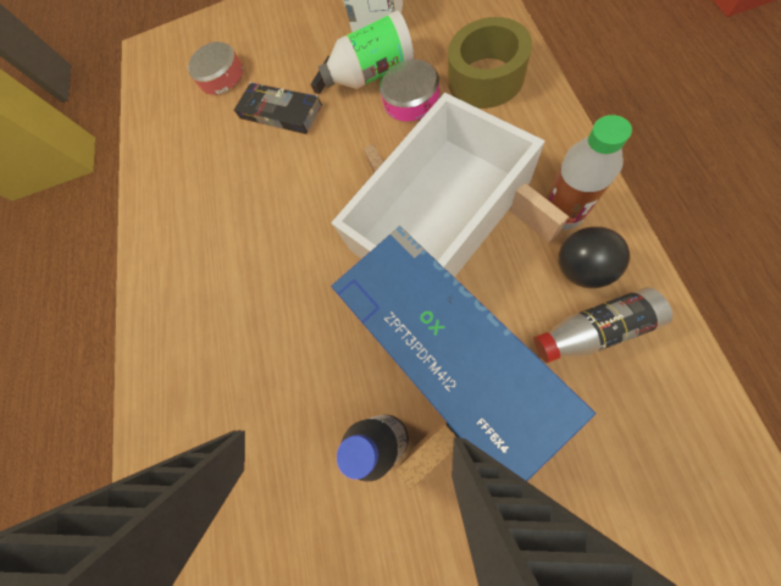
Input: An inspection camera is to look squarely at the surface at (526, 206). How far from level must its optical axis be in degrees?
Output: 1
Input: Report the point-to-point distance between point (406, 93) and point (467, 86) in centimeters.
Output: 8
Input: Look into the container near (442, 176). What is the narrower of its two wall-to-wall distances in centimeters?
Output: 12
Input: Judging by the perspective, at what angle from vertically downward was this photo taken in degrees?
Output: 20
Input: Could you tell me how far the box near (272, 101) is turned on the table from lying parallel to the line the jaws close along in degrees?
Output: 21
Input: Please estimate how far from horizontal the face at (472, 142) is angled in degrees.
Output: 90
